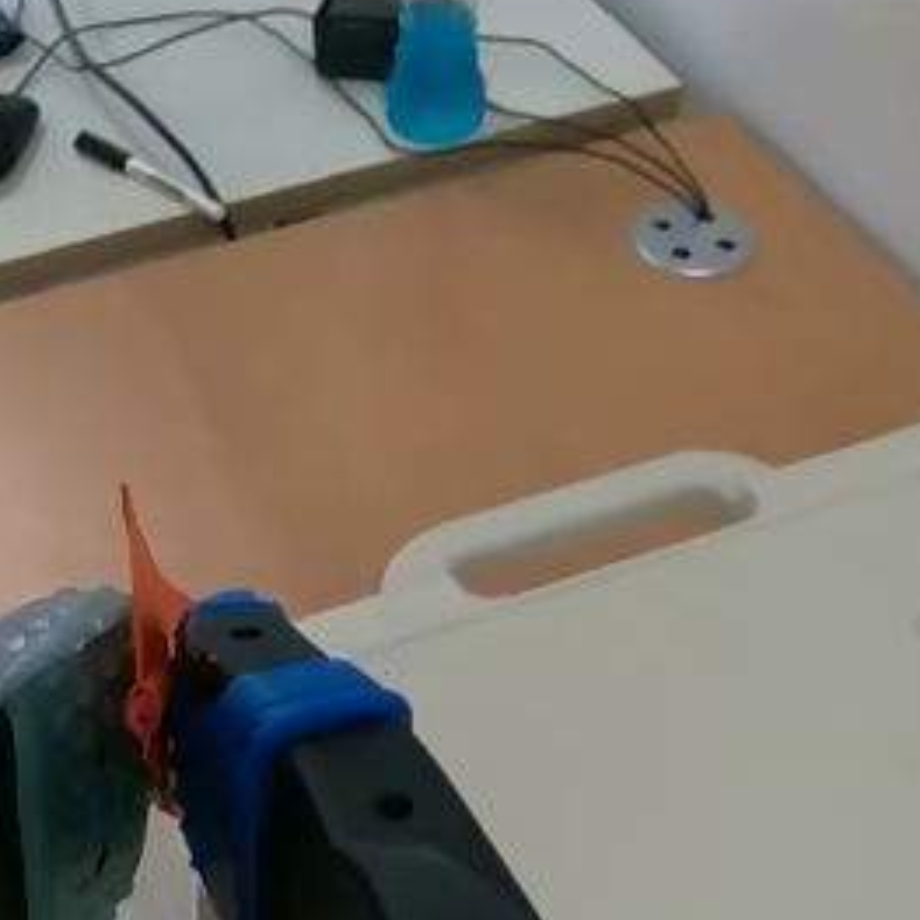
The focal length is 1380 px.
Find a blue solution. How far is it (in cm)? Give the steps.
Position in the image: (439, 96)
Edge pixels: (393, 71), (480, 71)
Apparent size = 480 − 393 = 87 px
Actual size ≈ 5.7 cm
Distance = focal length × actual size / apparent size = 1380 × 5.7 / 87 = 90.4 cm
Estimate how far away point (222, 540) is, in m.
0.731
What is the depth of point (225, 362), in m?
0.812
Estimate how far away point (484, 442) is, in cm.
76.3
